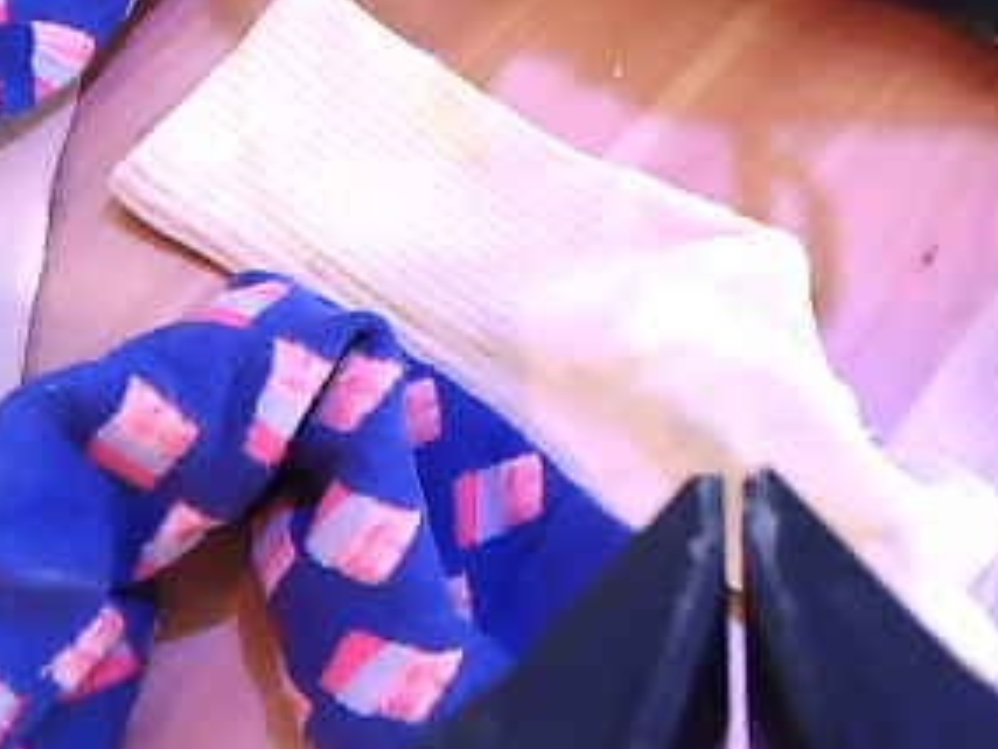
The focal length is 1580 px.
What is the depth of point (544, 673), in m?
0.096
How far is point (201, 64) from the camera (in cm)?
38.0
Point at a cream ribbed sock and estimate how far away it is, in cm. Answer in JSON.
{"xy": [625, 316], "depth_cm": 34.2}
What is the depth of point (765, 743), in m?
0.112
